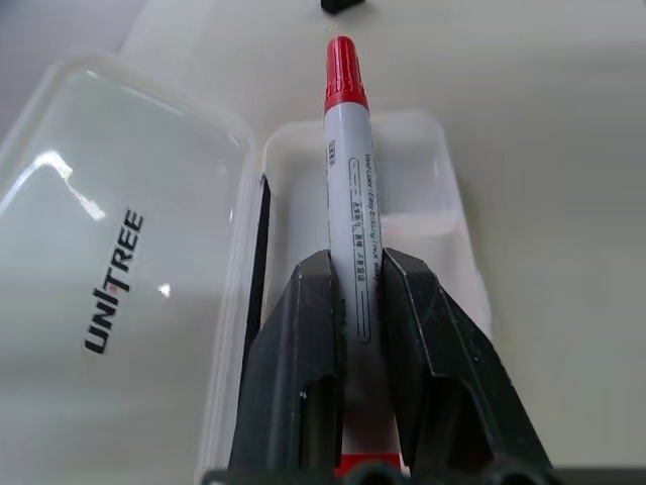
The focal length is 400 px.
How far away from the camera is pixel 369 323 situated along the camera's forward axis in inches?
3.32

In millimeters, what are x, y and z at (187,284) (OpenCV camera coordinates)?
(-50, 16, 149)

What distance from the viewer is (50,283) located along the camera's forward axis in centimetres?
12.2

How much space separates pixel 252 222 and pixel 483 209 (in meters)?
0.101

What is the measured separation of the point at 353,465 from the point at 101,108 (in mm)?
157

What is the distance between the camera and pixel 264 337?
0.068 m

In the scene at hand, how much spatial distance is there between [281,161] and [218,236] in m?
0.057

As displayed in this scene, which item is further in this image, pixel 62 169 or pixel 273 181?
pixel 273 181

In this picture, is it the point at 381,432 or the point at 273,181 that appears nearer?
the point at 381,432

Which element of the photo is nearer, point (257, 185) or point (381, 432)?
point (381, 432)

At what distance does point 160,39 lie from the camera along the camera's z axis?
29.3 cm

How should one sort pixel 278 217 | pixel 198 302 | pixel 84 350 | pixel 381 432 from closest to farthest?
pixel 381 432, pixel 84 350, pixel 198 302, pixel 278 217

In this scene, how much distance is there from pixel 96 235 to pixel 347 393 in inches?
4.16

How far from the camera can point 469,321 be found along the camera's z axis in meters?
0.068

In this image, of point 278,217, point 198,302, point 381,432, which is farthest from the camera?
point 278,217

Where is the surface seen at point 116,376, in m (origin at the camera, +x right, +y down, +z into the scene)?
(-0.063, 0.041, 0.122)

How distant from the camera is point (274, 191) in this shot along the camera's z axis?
0.193 metres

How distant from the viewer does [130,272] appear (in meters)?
0.138

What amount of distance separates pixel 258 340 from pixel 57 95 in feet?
0.455

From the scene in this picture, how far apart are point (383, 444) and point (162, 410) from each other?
8.1cm

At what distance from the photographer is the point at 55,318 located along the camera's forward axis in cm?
11.9

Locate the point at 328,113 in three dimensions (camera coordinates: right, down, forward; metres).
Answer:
(0.002, -0.036, 0.112)

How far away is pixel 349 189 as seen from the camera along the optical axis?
97 mm
